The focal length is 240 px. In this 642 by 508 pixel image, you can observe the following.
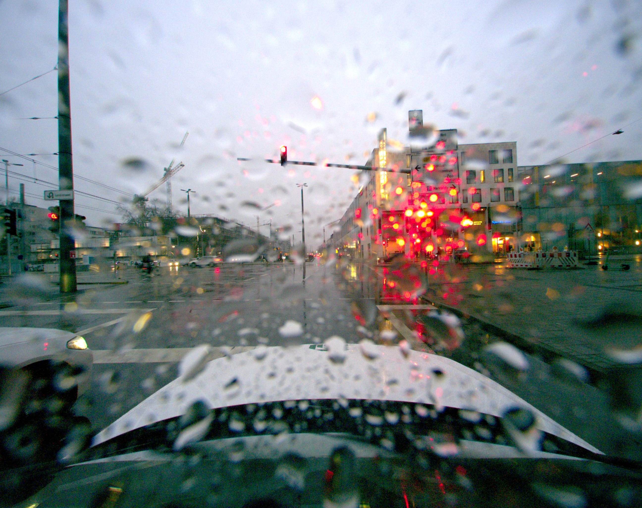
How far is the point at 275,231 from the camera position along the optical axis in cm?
3926

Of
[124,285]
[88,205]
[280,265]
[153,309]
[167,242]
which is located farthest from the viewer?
[167,242]

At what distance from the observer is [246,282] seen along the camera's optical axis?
42.1 feet

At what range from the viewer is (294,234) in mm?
39903

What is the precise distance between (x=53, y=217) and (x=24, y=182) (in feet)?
4.82

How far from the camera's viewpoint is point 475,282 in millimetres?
10484

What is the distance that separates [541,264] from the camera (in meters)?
14.9

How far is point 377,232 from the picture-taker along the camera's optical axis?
4556cm

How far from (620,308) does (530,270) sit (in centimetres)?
981

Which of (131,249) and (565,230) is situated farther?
(131,249)

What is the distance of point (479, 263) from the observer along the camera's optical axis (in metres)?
23.3

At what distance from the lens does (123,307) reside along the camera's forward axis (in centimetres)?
677

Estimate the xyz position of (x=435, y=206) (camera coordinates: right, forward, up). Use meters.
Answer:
(20.26, 44.38, 8.36)

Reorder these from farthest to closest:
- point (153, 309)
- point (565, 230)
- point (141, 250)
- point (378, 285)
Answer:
point (141, 250) > point (378, 285) > point (565, 230) > point (153, 309)

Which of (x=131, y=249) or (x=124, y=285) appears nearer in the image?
(x=124, y=285)

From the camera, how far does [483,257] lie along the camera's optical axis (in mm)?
23558

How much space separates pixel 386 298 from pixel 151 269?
18.6 m

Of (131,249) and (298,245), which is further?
(131,249)

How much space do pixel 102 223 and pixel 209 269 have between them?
2491 cm

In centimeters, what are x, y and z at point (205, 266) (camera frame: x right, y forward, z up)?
(-1719, 3451, -190)

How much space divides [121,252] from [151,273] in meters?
64.4

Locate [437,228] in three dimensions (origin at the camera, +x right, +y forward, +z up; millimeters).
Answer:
(20765, 44578, 4326)

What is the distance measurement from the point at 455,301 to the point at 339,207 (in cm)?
5068
